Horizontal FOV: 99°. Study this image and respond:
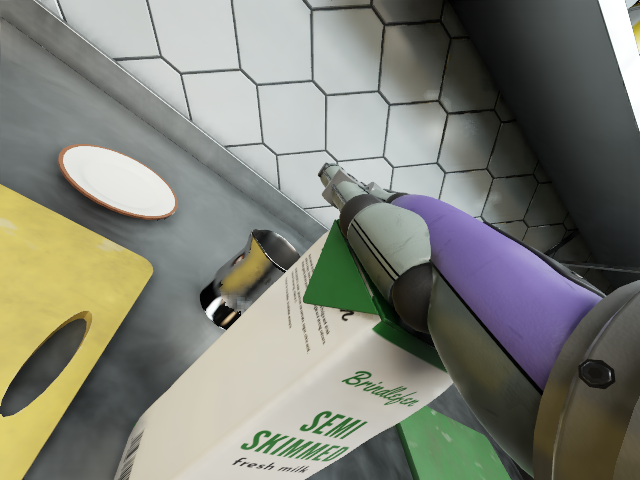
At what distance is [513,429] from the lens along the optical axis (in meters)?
0.051

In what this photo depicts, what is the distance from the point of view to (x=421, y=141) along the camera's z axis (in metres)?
0.673

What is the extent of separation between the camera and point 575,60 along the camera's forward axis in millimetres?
418

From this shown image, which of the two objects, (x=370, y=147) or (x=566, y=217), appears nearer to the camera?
(x=370, y=147)

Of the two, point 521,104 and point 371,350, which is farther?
point 521,104

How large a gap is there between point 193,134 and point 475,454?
87.1 cm

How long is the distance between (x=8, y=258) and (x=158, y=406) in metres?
0.169

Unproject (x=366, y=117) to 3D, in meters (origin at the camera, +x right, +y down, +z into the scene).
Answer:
(0.106, -0.280, 0.629)

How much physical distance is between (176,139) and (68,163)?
0.950ft

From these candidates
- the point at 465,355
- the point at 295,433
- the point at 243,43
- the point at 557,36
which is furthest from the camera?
the point at 243,43

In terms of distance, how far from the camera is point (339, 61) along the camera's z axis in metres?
0.566

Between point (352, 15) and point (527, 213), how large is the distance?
0.727 m

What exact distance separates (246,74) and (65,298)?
20.22 inches

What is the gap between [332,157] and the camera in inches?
26.29

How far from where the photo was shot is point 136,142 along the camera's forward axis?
0.485 metres

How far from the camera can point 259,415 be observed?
0.351ft

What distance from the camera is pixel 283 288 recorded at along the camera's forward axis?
0.468ft

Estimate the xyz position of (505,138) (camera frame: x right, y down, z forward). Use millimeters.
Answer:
(471, -258, 697)

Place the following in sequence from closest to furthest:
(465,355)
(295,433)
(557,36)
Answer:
1. (465,355)
2. (295,433)
3. (557,36)

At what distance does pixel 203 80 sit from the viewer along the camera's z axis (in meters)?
0.553

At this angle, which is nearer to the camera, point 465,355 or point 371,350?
point 465,355

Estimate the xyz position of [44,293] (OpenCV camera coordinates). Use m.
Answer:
(-0.216, 0.042, 0.215)

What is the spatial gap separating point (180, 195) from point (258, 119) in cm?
25.4
